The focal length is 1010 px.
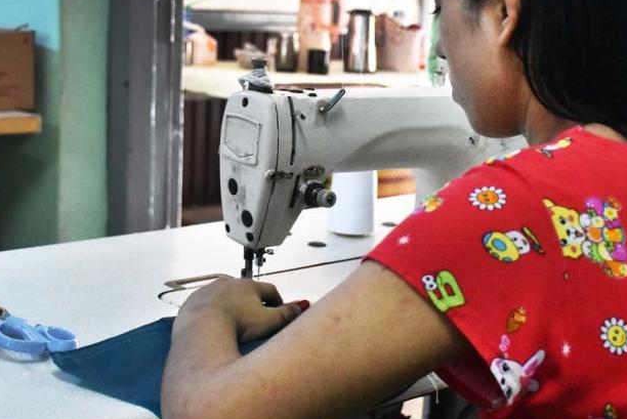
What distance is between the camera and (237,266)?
5.27ft

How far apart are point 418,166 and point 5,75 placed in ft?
4.92

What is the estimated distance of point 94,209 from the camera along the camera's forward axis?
2745 mm

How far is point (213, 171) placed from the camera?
170 inches

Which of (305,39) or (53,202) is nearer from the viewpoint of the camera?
(53,202)

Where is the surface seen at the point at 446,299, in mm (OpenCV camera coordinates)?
(101, 69, 767)

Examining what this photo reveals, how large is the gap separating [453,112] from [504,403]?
0.78 m

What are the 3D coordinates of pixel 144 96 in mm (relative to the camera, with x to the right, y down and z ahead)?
(-434, -291, 2601)

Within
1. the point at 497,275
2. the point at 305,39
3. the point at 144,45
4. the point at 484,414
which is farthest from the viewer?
the point at 305,39

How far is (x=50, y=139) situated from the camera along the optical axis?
2.71m

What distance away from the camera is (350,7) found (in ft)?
15.5

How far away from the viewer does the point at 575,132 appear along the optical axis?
0.88m

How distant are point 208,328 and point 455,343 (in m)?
0.32

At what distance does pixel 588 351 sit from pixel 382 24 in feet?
11.2

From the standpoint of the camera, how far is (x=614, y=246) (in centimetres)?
80

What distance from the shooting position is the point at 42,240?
9.31ft

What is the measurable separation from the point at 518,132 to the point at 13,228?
226 centimetres

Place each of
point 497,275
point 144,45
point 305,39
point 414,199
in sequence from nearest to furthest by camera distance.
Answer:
point 497,275, point 414,199, point 144,45, point 305,39

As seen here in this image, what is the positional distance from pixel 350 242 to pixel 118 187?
107 centimetres

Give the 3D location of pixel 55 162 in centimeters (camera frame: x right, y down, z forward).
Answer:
(-69, -13, 270)

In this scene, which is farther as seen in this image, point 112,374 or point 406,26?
point 406,26

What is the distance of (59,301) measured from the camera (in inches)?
53.5

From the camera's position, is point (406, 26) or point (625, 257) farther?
point (406, 26)
